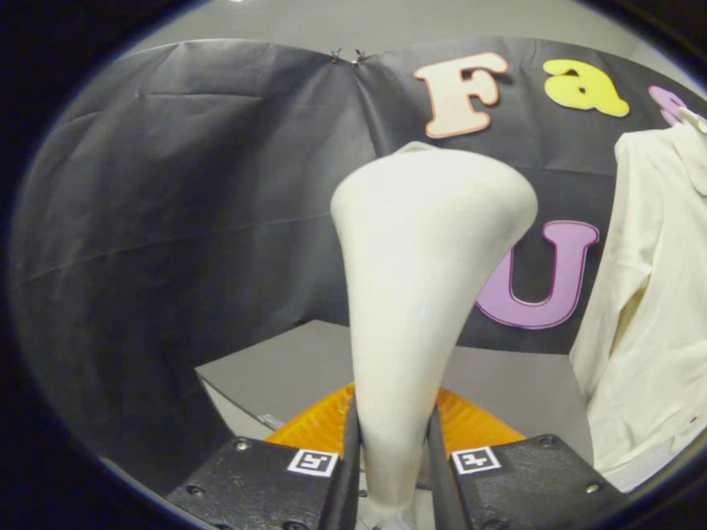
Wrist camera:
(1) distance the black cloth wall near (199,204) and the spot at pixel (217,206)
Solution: Approximately 1.9 inches.
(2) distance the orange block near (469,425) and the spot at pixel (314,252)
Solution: Approximately 25.3 inches.
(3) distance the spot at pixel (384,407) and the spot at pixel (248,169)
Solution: Approximately 27.3 inches.
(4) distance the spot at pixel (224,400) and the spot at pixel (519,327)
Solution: Approximately 24.7 inches.
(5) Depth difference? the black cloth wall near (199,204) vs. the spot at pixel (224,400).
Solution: Approximately 10.1 inches.
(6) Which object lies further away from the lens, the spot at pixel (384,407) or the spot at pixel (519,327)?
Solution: The spot at pixel (519,327).
